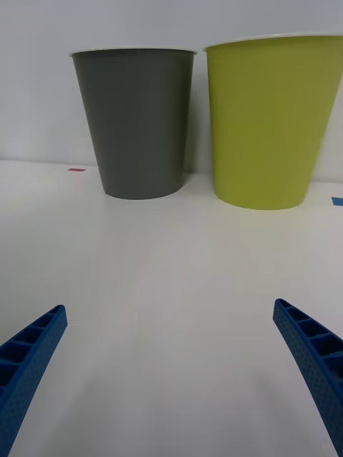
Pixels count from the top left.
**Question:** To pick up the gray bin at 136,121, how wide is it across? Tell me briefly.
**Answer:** For the gray bin at 136,121, the width is 6.7 inches.

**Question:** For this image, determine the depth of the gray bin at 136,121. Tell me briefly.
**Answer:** The gray bin at 136,121 has a depth from the camera of 17.0 inches.

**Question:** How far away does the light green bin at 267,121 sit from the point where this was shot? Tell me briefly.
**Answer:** In camera coordinates, the light green bin at 267,121 has a depth of 14.9 inches.

